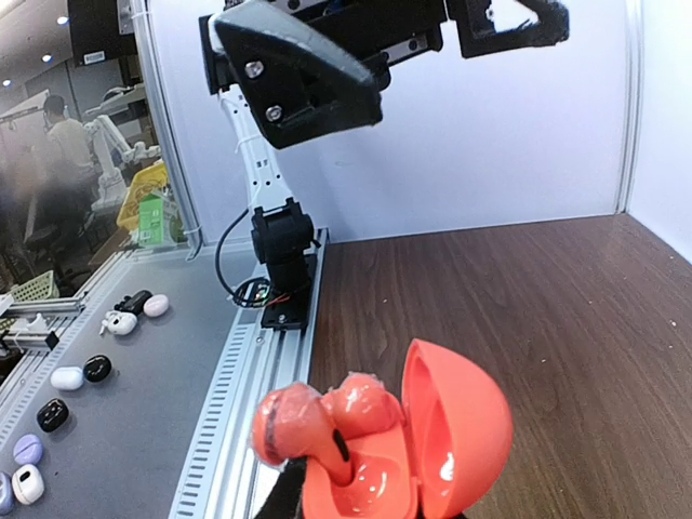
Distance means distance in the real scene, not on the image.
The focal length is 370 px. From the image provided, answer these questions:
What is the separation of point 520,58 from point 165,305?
2.615 feet

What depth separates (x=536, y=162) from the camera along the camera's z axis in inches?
27.30

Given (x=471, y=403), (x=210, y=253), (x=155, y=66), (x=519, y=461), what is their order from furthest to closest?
(x=210, y=253) > (x=155, y=66) > (x=519, y=461) > (x=471, y=403)

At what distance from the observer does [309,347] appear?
47.6cm

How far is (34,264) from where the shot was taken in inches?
92.44

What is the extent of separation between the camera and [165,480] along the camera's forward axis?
1.003 ft

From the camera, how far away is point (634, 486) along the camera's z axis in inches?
8.98

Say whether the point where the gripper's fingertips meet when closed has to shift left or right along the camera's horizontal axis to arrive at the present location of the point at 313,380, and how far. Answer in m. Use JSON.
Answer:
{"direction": "left", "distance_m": 0.048}

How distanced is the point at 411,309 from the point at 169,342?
37.1 cm

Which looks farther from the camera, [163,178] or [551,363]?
[163,178]

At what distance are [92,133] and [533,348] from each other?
1.442m

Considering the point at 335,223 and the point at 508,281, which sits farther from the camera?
the point at 335,223

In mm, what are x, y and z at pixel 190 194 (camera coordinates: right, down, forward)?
(-346, -136, 734)

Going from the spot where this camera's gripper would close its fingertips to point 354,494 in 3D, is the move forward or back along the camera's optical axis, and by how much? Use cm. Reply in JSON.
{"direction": "back", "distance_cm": 3.0}

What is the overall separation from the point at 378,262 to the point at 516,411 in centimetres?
36.1

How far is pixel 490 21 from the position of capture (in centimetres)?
15.6

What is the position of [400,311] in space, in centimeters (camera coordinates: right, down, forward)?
(7.0, 7.8, 51.8)

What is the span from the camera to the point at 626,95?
0.606 metres

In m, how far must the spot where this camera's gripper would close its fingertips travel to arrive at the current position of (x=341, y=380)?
0.342

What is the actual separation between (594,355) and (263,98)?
46.0 centimetres

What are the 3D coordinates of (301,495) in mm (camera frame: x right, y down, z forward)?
(-10, 48, 63)

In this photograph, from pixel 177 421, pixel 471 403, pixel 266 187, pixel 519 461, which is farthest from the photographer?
pixel 266 187

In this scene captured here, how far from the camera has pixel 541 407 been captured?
0.339 m

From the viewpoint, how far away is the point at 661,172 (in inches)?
22.65

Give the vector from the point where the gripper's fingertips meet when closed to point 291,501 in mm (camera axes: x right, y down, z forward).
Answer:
(-13, -7, -32)

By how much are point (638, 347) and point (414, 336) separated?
0.312m

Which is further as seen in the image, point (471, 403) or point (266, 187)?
point (266, 187)
